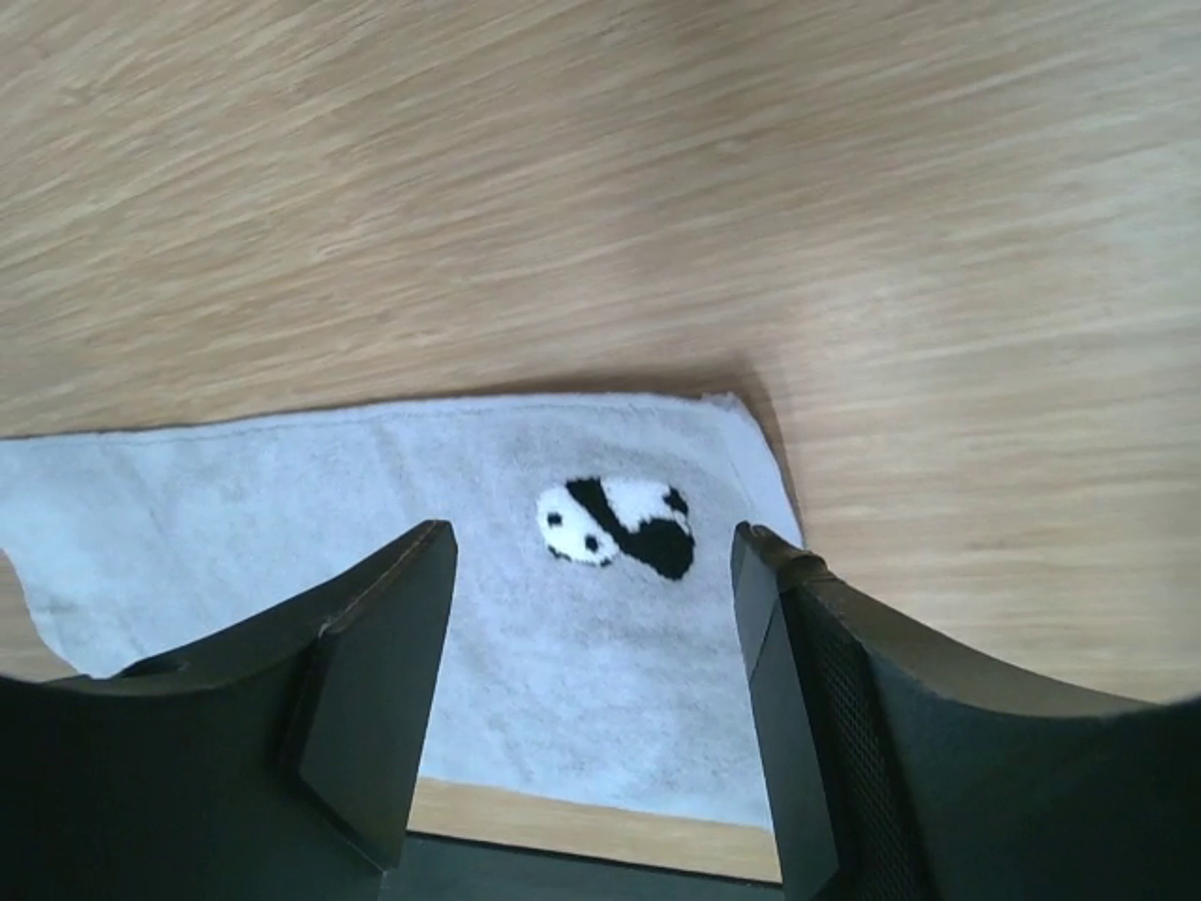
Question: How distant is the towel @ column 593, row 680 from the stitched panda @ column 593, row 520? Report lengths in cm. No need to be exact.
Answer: 10 centimeters

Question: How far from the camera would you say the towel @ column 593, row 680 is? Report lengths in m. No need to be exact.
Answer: 0.35 meters

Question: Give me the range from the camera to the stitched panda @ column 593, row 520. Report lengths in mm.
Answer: 296 millimeters

